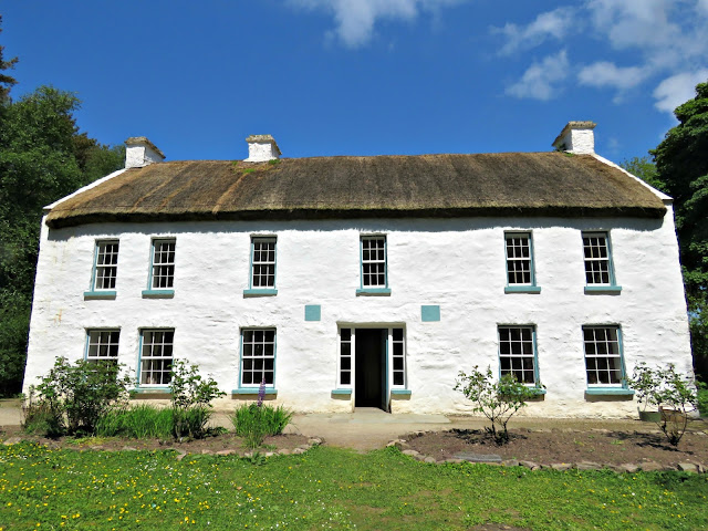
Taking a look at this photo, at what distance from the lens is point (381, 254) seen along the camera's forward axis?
13.5 m

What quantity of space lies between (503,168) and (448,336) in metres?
6.64

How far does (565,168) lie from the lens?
15109 mm

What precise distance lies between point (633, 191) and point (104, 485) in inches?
593

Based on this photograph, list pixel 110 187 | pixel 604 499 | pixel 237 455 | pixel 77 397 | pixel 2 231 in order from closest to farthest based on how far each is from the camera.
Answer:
1. pixel 604 499
2. pixel 237 455
3. pixel 77 397
4. pixel 110 187
5. pixel 2 231

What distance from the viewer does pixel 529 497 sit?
6016mm

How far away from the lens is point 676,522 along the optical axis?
5250mm

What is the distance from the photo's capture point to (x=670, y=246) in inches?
506

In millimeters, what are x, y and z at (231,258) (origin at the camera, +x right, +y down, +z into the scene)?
(-3786, -223, 13562)

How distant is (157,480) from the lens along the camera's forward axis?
257 inches

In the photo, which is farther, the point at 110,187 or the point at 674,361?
the point at 110,187

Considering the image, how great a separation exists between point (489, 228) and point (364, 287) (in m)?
4.16

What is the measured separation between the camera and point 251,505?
221 inches

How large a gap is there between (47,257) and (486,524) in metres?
14.9

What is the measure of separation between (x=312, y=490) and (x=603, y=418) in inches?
376

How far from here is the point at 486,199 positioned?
521 inches

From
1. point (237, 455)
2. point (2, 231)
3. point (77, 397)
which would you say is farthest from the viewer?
point (2, 231)

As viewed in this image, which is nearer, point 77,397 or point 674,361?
point 77,397

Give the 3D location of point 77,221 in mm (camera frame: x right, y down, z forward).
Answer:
(-8917, -1412, 14148)

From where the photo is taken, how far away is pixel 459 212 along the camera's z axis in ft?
43.4

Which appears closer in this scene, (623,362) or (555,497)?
(555,497)

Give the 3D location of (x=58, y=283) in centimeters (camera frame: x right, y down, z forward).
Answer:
(-937, 58, 1387)

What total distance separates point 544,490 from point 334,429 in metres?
5.26
